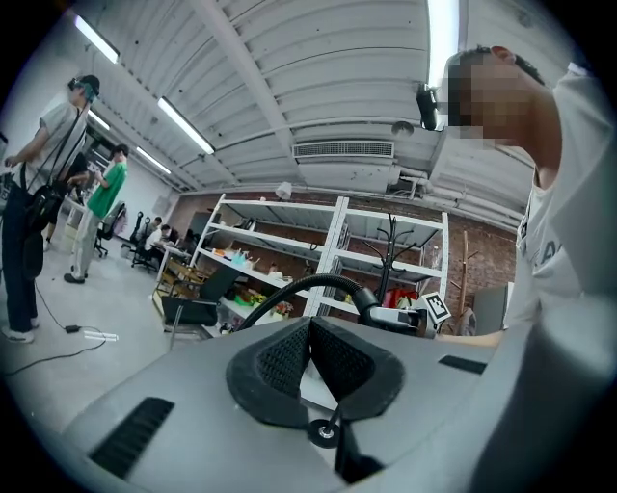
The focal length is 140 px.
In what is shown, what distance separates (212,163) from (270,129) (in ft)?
6.714

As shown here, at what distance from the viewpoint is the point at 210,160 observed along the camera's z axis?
2.573 meters

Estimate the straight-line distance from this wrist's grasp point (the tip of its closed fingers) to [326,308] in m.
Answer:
1.740

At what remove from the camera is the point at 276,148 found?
7.062 ft

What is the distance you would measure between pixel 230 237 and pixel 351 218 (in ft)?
7.587

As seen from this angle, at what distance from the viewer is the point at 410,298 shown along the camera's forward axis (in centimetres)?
99.4

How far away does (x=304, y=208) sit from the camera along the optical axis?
1.551 m

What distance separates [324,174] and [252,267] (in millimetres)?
1619

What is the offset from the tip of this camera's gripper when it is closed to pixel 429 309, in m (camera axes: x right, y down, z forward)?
(0.229, 0.075, 0.118)

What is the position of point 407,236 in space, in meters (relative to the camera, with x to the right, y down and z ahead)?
(1.063, -0.100, 1.425)

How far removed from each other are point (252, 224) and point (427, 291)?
96.16 inches

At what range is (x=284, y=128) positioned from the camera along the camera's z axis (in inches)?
64.06

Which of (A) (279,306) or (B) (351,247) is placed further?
(B) (351,247)

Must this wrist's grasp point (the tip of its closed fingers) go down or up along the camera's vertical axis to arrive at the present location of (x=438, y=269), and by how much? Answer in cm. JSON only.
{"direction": "down", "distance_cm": 15.2}

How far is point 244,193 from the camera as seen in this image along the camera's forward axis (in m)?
3.169

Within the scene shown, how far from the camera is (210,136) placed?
2.031 meters

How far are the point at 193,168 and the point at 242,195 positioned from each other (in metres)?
2.093

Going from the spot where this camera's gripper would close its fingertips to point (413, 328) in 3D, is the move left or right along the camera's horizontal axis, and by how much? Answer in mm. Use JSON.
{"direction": "right", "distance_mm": 189}

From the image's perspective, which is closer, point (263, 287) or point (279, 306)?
point (279, 306)

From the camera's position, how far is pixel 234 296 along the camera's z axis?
5.154 ft

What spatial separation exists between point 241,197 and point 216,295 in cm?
255.7

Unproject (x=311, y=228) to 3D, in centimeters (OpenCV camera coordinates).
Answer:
(2.2, -25.4, 217.5)

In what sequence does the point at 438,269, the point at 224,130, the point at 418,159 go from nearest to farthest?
1. the point at 438,269
2. the point at 418,159
3. the point at 224,130

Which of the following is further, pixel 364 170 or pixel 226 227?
pixel 226 227

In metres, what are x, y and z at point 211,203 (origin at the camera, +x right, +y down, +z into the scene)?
(-2.723, -1.158, 3.483)

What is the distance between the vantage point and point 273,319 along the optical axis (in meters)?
1.468

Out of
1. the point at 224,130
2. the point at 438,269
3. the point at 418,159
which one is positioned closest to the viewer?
the point at 438,269
